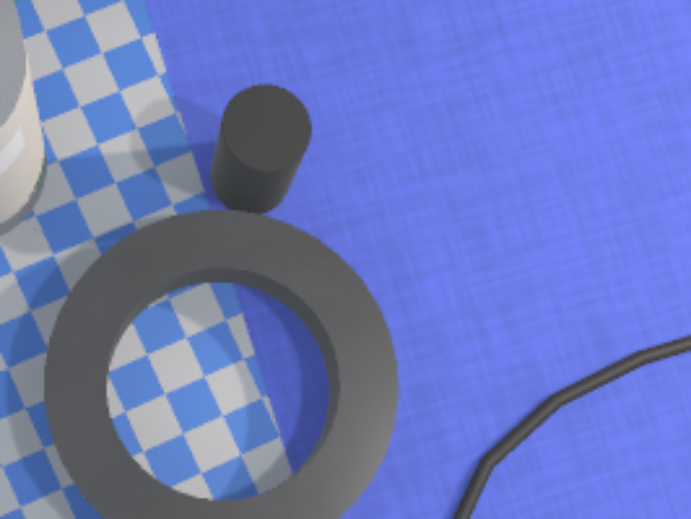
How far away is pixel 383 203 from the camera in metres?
0.486

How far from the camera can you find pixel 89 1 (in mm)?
485

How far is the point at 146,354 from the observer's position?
46.2 centimetres

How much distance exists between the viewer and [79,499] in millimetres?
448

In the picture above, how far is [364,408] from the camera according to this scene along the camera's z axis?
0.445m

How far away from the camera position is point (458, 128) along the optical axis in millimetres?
497

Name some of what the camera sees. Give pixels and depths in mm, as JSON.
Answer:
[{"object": "cylinder", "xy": [258, 149], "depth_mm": 425}]
